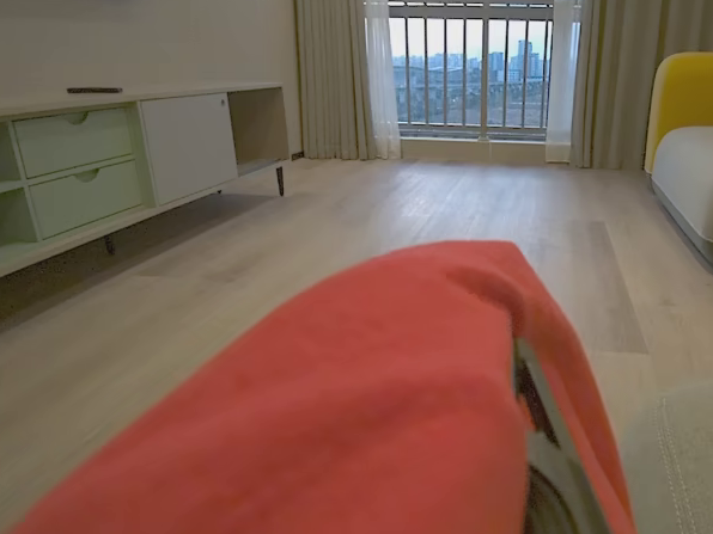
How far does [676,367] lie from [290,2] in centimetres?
324.8

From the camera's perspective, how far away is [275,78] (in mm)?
3536

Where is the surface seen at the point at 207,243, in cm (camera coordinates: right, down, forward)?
(-50.4, -8.3, 221.9)

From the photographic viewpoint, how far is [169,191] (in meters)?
2.046

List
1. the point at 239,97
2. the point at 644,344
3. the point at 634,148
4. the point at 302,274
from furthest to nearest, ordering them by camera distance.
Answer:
the point at 634,148 → the point at 239,97 → the point at 302,274 → the point at 644,344

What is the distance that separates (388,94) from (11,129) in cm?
258.1

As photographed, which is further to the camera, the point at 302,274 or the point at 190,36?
the point at 190,36

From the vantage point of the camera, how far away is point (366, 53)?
3705mm

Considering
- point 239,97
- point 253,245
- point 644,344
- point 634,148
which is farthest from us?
point 634,148

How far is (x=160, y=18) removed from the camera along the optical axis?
2.553 meters

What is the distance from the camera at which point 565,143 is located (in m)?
3.613

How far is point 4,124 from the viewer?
151.2 cm

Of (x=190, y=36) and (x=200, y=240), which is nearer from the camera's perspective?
(x=200, y=240)

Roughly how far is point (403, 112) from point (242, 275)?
94.24 inches

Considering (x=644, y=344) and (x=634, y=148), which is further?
(x=634, y=148)

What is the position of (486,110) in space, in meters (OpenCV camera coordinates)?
(0.836, -1.021, 3.788)

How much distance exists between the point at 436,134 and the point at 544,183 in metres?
1.074

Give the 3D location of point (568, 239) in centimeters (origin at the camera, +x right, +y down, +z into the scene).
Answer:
(77.3, -10.0, 208.7)

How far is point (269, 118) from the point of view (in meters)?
2.712

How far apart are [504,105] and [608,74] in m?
0.692

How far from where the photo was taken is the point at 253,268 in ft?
6.357

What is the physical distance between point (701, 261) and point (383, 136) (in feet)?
7.919

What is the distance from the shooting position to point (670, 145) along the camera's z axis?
235.0 centimetres
